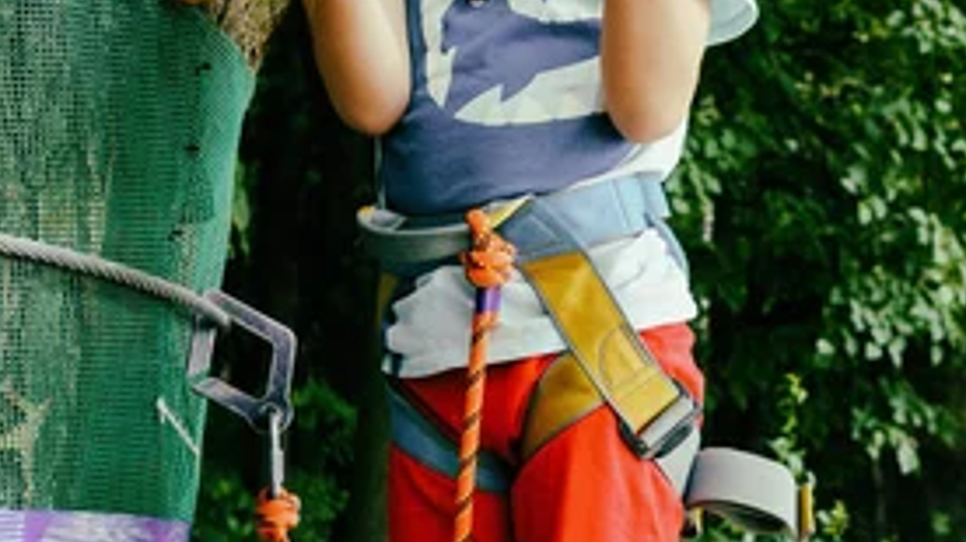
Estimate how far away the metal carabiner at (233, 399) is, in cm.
200.4
